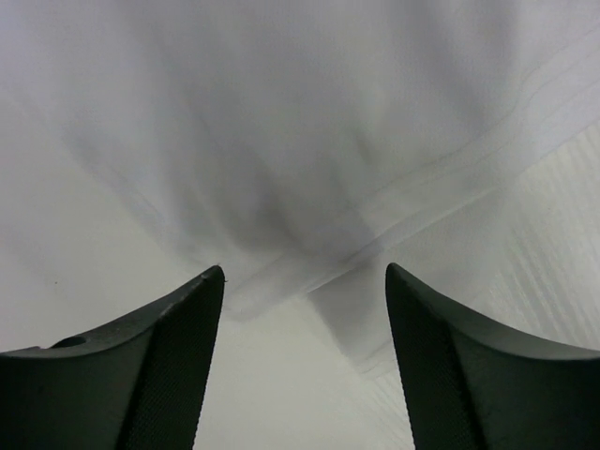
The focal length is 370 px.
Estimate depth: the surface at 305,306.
It's roughly 7.1 inches from the lens.
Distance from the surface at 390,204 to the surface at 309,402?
It comes to 5.2 inches.
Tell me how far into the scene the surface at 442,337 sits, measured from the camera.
It's 3.5 inches away.
